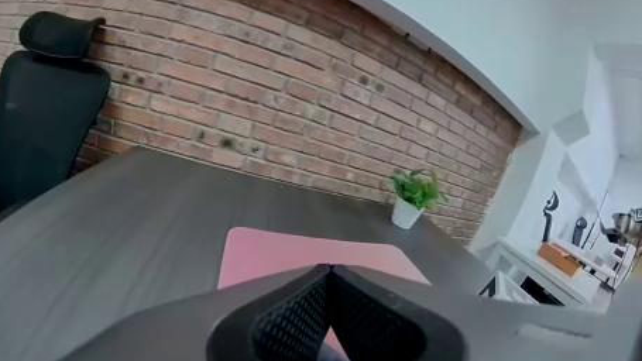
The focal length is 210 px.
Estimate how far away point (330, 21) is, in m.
0.649
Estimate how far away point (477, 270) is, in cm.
57.1
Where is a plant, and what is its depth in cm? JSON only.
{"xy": [415, 186], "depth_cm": 72.7}
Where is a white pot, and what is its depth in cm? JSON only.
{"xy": [405, 215], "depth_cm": 71.9}
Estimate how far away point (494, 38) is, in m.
0.678
